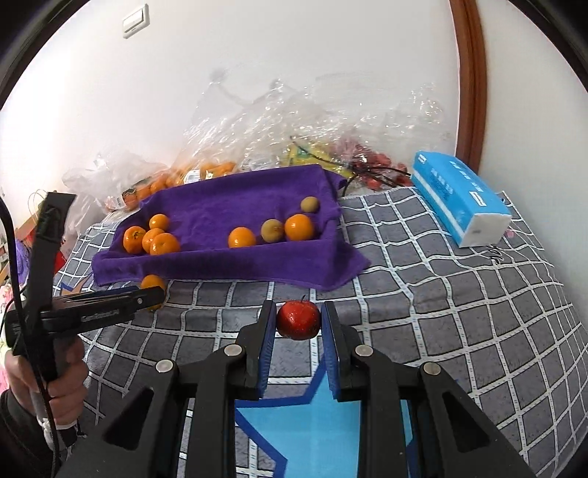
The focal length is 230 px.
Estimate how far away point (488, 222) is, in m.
0.194
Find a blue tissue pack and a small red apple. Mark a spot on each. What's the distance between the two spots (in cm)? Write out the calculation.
Blue tissue pack: at (468, 208), depth ≈ 19.7 cm
Small red apple: at (298, 317), depth ≈ 11.1 cm
Gap across the image ≈ 20.6 cm
Depth gap = 19.7 - 11.1 = 8.6 cm
Straight-line distance = sqrt(gap across the image^2 + depth gap^2) = sqrt(20.6^2 + 8.6^2) = 22.3 cm
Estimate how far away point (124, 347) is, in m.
0.173
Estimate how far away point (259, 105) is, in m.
0.396
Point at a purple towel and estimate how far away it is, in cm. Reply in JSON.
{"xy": [203, 211], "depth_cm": 36.0}
